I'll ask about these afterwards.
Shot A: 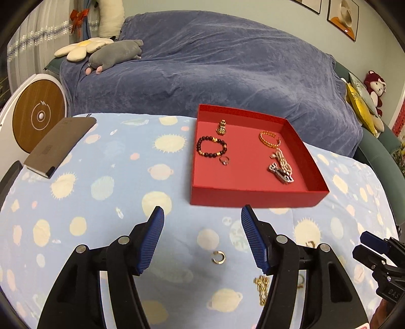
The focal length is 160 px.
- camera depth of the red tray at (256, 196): 208 mm
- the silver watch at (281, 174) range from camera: 279 mm
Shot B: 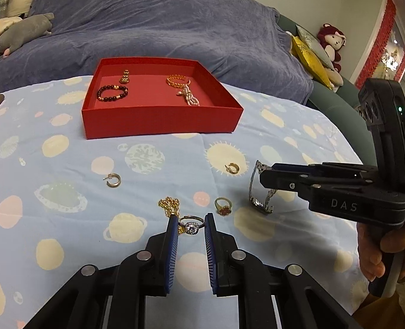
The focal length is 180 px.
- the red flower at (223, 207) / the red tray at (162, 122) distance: 142 mm
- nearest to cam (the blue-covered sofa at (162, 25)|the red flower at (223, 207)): the red flower
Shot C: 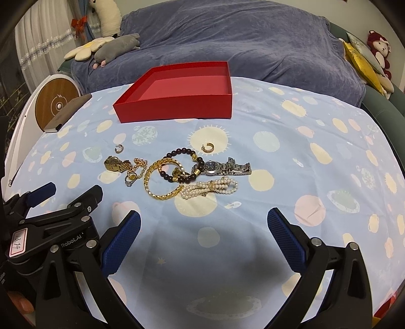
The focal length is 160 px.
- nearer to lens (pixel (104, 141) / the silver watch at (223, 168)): the silver watch at (223, 168)
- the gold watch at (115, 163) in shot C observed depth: 217 mm
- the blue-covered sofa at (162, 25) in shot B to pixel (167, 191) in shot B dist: 1130 mm
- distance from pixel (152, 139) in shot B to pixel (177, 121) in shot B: 44 mm
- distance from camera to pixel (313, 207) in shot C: 159 mm
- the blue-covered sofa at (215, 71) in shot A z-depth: 763 mm
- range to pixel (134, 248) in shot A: 70 mm
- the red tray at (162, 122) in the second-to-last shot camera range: 251 mm
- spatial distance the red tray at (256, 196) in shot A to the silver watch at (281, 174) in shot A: 109 mm
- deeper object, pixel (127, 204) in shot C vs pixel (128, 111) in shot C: pixel (128, 111) in shot C
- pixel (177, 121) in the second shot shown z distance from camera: 257 mm
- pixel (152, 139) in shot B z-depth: 255 mm
